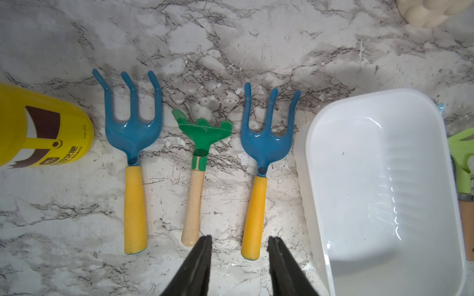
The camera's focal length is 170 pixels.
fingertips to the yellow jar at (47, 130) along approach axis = 8.6cm
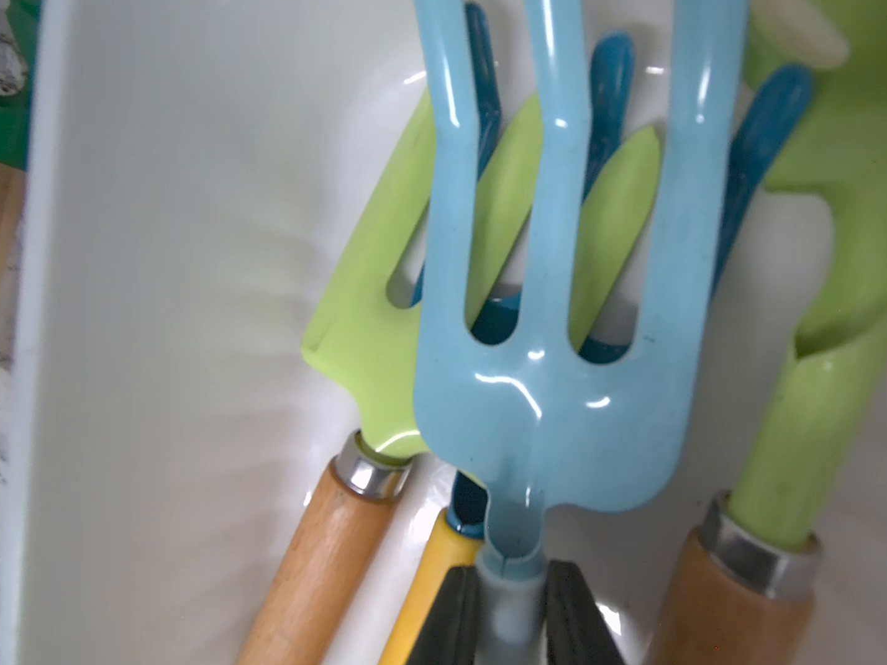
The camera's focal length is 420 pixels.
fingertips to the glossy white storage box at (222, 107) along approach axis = 3.5cm
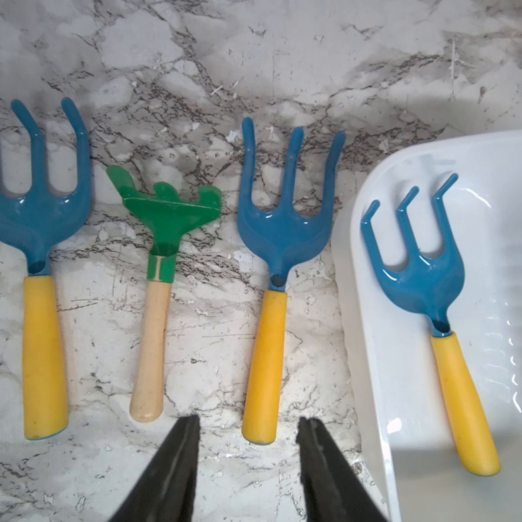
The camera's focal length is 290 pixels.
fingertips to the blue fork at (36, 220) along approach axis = 13.5cm
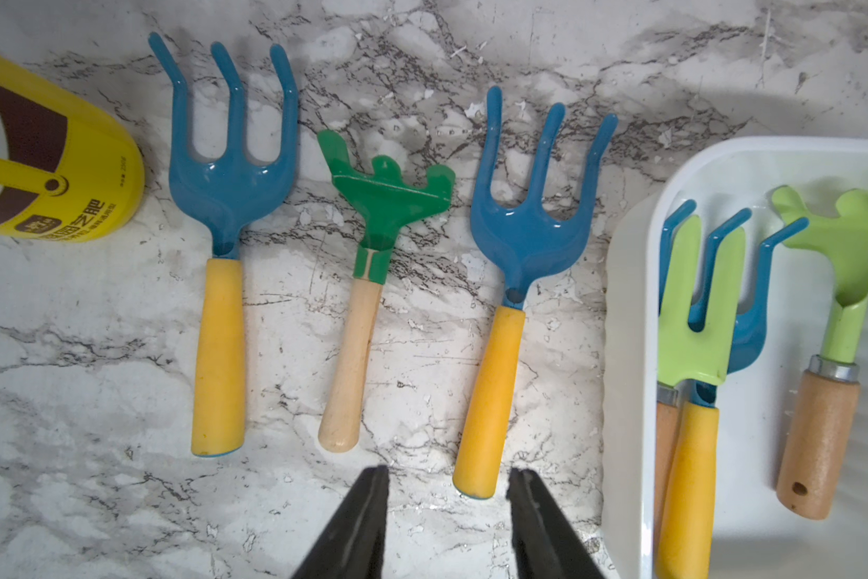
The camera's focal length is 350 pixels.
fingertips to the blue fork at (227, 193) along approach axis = 14.2cm
